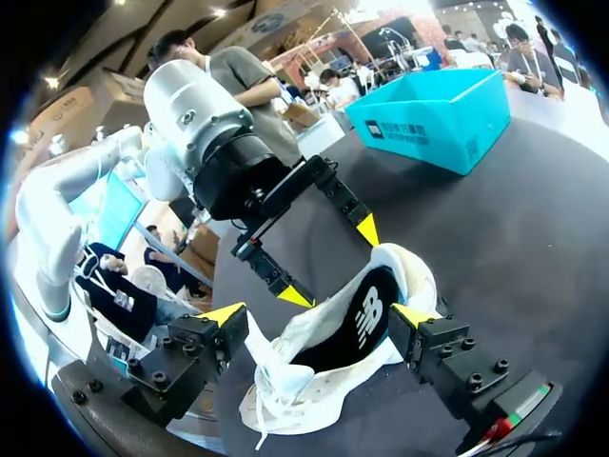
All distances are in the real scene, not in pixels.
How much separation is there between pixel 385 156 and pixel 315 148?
83.9 cm

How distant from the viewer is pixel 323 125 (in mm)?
1150

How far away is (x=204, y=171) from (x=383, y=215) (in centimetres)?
30.1

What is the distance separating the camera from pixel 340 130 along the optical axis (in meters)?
1.259

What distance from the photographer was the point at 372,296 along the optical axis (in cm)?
16.8

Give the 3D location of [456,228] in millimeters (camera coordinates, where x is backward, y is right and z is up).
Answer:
(-240, 199, 9)

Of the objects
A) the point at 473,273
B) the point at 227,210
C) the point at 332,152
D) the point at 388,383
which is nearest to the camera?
the point at 227,210

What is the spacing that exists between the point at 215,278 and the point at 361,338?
559 mm

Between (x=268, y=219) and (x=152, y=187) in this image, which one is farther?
(x=152, y=187)

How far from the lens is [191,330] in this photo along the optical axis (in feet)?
0.208

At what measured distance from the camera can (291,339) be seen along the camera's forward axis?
6.42 inches

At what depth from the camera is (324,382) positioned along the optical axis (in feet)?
0.394

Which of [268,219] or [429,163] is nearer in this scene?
[268,219]

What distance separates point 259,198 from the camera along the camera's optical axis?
0.167m

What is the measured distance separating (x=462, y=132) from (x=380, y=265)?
0.886 feet

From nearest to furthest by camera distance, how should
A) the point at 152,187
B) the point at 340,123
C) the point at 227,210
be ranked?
the point at 227,210
the point at 152,187
the point at 340,123

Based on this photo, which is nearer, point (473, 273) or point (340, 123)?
point (473, 273)

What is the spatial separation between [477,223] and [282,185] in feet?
0.871

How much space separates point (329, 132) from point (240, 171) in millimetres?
1242

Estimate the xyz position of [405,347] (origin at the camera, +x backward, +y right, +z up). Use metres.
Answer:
(-0.075, 0.040, -0.051)

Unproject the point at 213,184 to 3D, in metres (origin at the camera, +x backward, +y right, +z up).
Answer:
(-0.113, -0.067, 0.032)

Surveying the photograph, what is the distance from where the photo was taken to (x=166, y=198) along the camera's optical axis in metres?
0.237

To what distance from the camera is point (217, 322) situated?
79 millimetres
